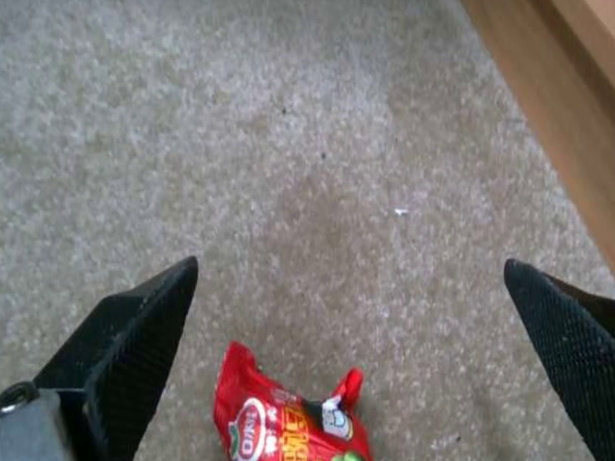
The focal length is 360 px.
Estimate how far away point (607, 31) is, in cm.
18.0
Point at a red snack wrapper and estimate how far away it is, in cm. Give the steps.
Location: (290, 443)
Edges: (214, 406), (368, 440)
Span in pixels = √((368 − 214)² + (440 − 406)²) = 158 px
Actual span ≈ 6.3 cm
Depth = focal length × actual span ÷ span in pixels = 360 × 6.3 ÷ 158 = 14.4 cm
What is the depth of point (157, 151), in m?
0.207
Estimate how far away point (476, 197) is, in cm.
22.6
